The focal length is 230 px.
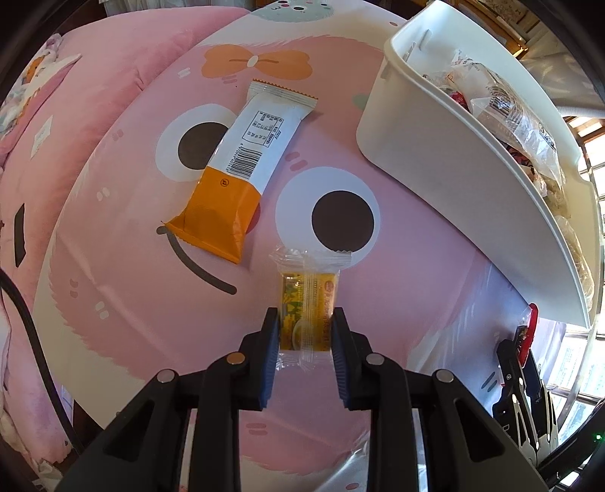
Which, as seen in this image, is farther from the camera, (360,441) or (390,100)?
(360,441)

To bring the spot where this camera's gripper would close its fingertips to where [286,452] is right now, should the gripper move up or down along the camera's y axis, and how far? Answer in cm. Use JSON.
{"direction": "down", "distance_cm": 8.9}

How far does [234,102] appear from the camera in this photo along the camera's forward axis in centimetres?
12.6

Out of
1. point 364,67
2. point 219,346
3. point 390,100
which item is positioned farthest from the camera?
point 364,67

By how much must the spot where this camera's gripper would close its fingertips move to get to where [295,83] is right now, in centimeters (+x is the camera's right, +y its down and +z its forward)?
(-0.3, -15.7, 0.2)

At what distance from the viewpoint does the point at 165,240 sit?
114 millimetres

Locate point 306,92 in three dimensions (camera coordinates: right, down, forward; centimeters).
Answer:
(0.4, -11.3, 13.2)

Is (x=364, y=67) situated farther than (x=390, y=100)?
Yes

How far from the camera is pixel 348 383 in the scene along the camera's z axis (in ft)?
0.232

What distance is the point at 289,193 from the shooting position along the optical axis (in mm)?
124

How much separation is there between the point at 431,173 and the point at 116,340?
210mm

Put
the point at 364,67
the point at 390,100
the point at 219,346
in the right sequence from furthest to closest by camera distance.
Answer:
the point at 364,67 > the point at 219,346 > the point at 390,100

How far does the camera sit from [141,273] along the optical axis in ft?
0.364

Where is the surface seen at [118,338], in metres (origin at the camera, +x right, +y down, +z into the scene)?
(-0.114, 0.051, 0.105)

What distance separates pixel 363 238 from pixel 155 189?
12.6 cm

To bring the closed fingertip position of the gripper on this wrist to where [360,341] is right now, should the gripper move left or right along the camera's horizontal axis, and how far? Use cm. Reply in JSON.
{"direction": "right", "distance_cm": 2.5}

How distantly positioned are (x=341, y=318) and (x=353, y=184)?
0.245ft

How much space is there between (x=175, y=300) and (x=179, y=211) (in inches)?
1.93

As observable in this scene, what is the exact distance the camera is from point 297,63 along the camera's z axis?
0.135 meters

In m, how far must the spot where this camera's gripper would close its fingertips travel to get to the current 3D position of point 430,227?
0.098

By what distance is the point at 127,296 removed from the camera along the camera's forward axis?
0.356 ft

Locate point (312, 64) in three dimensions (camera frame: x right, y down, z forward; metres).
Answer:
(0.009, -0.149, 0.136)

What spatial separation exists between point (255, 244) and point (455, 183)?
0.370 ft

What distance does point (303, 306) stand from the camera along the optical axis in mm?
110

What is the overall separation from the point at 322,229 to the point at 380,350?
76mm

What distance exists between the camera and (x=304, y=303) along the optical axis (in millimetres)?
110

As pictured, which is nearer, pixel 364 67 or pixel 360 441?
pixel 360 441
